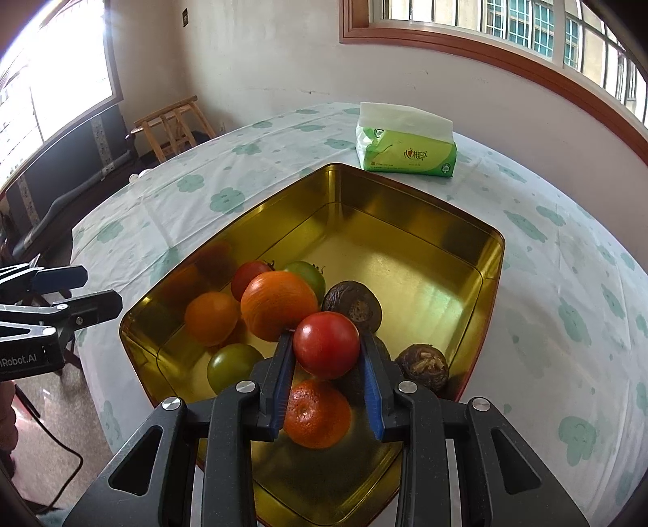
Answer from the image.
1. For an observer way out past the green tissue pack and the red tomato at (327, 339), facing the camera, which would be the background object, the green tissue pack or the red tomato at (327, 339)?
The red tomato.
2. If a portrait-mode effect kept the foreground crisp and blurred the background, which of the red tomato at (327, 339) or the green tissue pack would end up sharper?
The red tomato.
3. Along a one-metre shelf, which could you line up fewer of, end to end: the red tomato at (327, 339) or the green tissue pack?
The green tissue pack.
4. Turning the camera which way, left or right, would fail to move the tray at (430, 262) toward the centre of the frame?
Left.
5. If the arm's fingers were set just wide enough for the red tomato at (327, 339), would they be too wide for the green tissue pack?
No.
